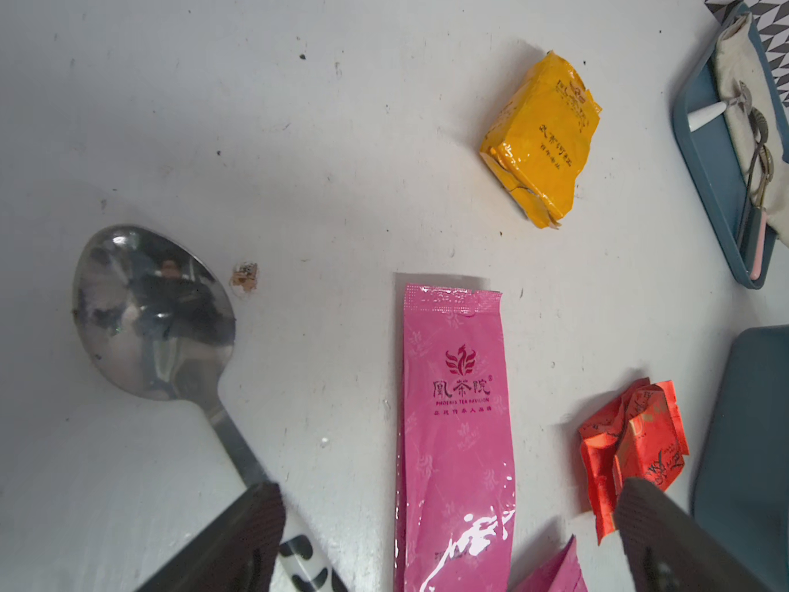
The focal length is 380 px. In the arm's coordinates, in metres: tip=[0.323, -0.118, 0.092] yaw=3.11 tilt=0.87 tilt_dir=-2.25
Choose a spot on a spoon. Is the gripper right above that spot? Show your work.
Spoon: at (153, 313)
Spot straight below the gripper: (307, 422)
Error right in the picture ≈ -0.055 m
Error up in the picture ≈ 0.039 m
Picture right, in the arm's axes = (cos(yaw), sin(yaw)) = (cos(3.11), sin(3.11)) = (-1.000, 0.032)
Picture up, in the arm's axes = (-sin(yaw), cos(yaw)) = (-0.032, -1.000)
Move = error right · picture right + error up · picture up = -0.055 · (-1.000, 0.032) + 0.039 · (-0.032, -1.000) = (0.054, -0.041) m
Goal = tip + move = (0.323, -0.118) + (0.054, -0.041) = (0.377, -0.159) m
Length of the move = √(0.054² + (-0.041)²) = 0.068 m
Lined up (within 0.02 m)? 0.068 ≥ 0.02, so no
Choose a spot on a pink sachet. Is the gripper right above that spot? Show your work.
Pink sachet: at (454, 475)
Spot straight below the gripper: (307, 422)
Error right in the picture ≈ 0.068 m
Error up in the picture ≈ -0.028 m
Picture right, in the arm's axes = (cos(yaw), sin(yaw)) = (cos(3.11), sin(3.11)) = (-1.000, 0.032)
Picture up, in the arm's axes = (-sin(yaw), cos(yaw)) = (-0.032, -1.000)
Move = error right · picture right + error up · picture up = 0.068 · (-1.000, 0.032) + (-0.028) · (-0.032, -1.000) = (-0.067, 0.030) m
Goal = tip + move = (0.323, -0.118) + (-0.067, 0.030) = (0.256, -0.088) m
Length of the move = √((-0.067)² + 0.030²) = 0.073 m
Lined up (within 0.02 m)? 0.073 ≥ 0.02, so no
